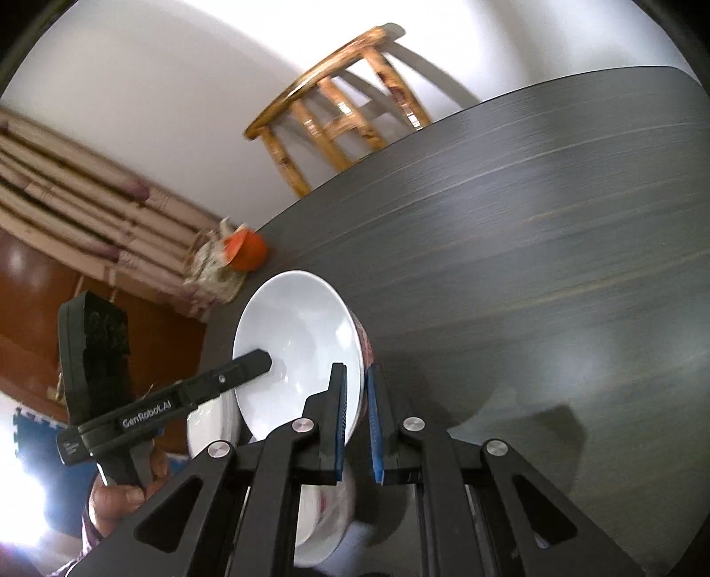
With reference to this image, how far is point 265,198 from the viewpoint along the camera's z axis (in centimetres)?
83.4

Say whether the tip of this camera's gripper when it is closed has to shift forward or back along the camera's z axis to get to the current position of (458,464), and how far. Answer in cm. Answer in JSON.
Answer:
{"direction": "back", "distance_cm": 7.1}

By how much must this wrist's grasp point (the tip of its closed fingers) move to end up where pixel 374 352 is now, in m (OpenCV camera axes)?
(0.020, 0.016, 0.142)

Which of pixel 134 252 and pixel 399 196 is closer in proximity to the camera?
pixel 399 196

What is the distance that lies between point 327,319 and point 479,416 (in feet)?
0.452

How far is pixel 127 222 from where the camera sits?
2.297 feet

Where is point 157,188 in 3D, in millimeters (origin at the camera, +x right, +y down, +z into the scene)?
(-737, -418, 772)

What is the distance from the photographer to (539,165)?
208 millimetres

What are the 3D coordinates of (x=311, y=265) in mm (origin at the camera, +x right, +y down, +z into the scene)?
(-63, -52, 402)

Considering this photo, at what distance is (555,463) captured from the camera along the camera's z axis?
0.127m

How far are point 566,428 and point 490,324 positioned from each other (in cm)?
10.7

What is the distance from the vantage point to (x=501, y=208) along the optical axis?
22.7 centimetres

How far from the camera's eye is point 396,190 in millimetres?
337

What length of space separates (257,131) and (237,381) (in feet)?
1.923

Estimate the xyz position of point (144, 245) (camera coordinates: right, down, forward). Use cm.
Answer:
(-73.7, -19.3, 74.3)

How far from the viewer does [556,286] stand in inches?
6.81

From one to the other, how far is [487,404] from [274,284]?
0.181 metres

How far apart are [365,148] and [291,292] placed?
49.9 centimetres

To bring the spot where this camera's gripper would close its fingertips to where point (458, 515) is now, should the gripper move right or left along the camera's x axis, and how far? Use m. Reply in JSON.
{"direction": "right", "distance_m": 0.021}

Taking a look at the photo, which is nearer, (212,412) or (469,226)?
(469,226)

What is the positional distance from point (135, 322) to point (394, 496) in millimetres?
1131

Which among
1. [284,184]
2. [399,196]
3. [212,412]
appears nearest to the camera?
[399,196]

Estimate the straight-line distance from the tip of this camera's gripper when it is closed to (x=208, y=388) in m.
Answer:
0.108

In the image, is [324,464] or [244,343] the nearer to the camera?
[324,464]

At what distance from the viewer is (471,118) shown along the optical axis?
291 mm

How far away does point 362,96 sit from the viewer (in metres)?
0.462

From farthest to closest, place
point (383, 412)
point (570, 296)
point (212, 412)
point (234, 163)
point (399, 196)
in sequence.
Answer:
1. point (234, 163)
2. point (212, 412)
3. point (399, 196)
4. point (570, 296)
5. point (383, 412)
